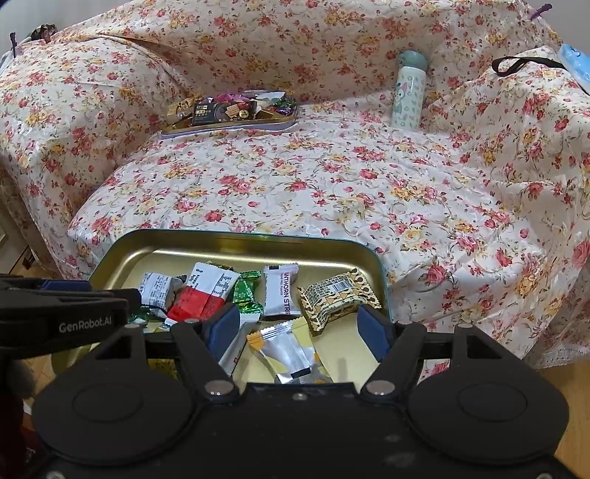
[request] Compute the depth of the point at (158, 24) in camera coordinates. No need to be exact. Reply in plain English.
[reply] The range from the camera to the point at (158, 24) is 45 centimetres.
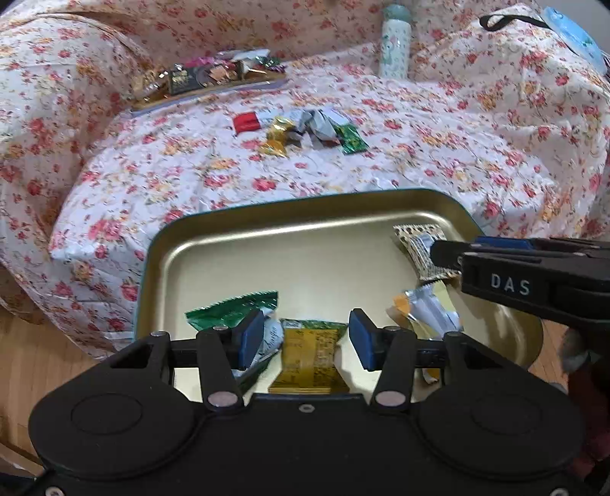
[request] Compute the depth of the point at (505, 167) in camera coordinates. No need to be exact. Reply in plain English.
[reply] The range from the camera to the point at (505, 167) is 33 centimetres.
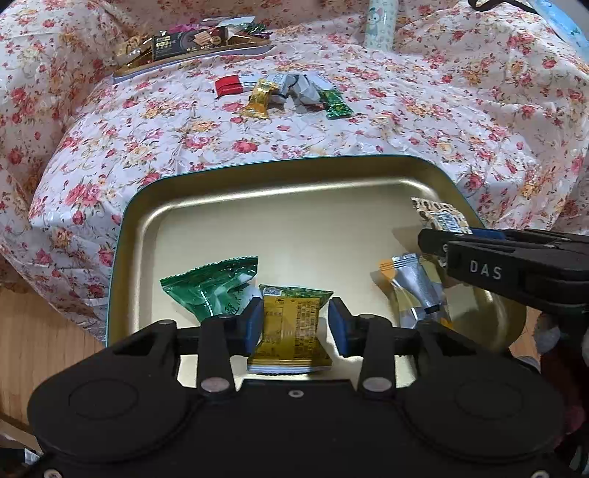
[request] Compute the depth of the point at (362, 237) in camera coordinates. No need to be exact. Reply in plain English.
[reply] The range from the camera to the point at (362, 237) is 23 centimetres.
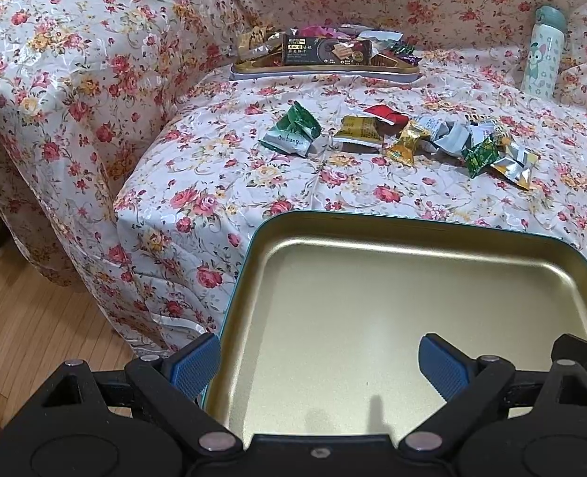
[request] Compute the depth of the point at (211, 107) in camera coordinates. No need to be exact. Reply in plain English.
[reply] The range from the camera to the point at (211, 107) is 44 centimetres.
